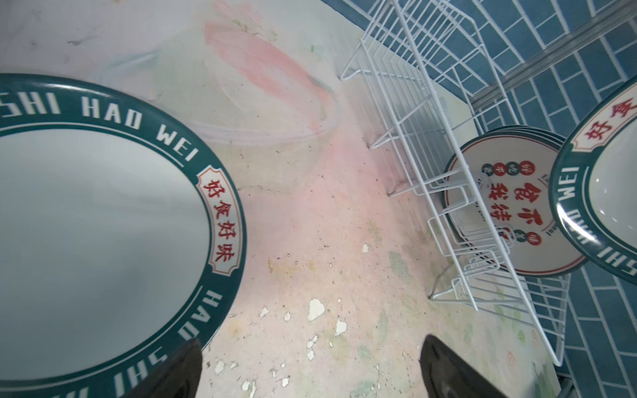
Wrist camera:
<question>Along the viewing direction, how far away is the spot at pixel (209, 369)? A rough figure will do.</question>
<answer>17 cm.</answer>
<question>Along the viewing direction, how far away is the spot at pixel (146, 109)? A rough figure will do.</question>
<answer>15 cm.</answer>
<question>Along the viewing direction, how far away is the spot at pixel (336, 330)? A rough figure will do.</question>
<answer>23 cm.</answer>
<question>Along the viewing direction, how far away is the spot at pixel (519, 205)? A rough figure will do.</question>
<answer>31 cm.</answer>
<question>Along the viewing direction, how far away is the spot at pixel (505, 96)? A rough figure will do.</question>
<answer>53 cm.</answer>
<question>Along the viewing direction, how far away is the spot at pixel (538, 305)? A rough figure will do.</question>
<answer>55 cm.</answer>
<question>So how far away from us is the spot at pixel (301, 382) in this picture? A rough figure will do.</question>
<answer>20 cm.</answer>
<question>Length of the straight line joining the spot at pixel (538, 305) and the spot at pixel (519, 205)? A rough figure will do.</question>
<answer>43 cm.</answer>
